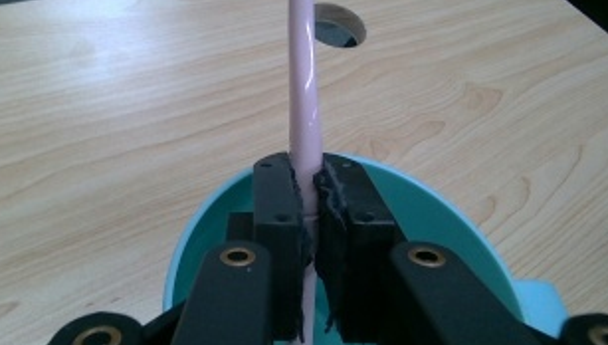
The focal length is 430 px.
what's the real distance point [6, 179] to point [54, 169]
Taking depth into account, point [6, 179] and point [54, 169] are 2.1 cm apart.
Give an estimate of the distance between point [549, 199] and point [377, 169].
Going straight from point [549, 199] to point [377, 169] covers 20.8 cm.
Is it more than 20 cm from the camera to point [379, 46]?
Yep.
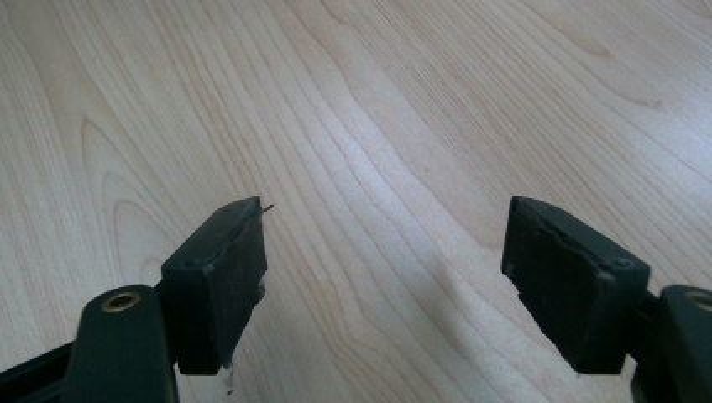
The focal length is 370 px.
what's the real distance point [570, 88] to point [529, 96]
Taking depth into account, point [570, 88] and point [529, 96] are 2.0 cm apart.
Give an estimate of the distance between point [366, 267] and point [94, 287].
Going straight from point [366, 267] to point [94, 287] covers 10.8 cm.
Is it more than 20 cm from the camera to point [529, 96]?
Nope.
